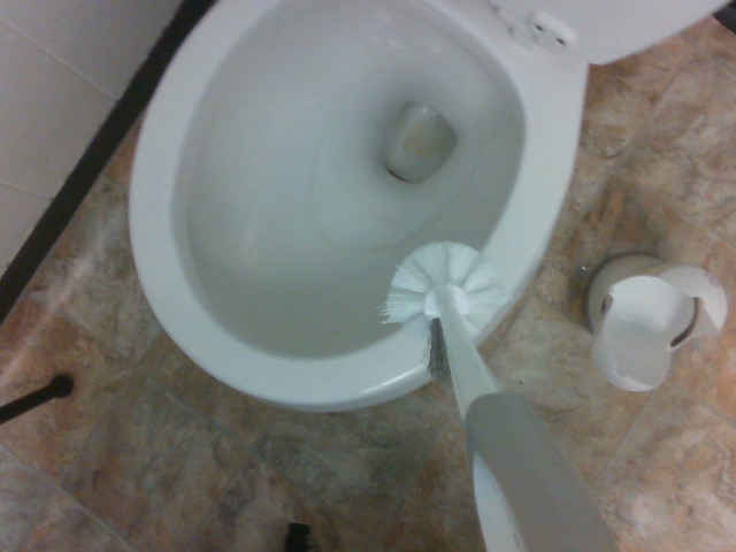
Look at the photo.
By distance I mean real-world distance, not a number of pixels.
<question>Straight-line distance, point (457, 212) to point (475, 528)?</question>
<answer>442 mm</answer>
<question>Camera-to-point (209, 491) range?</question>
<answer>954 mm</answer>
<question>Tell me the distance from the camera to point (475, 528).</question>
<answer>915 mm</answer>
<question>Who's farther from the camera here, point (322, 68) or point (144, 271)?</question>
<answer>point (322, 68)</answer>
